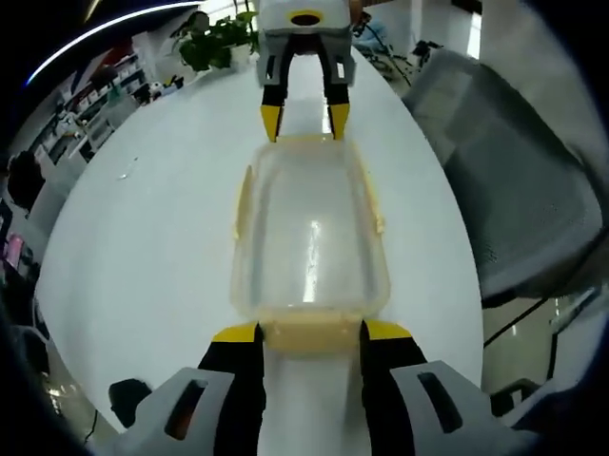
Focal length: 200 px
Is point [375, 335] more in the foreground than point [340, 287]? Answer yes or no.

yes

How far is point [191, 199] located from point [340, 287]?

210 millimetres

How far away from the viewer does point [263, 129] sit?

299 millimetres

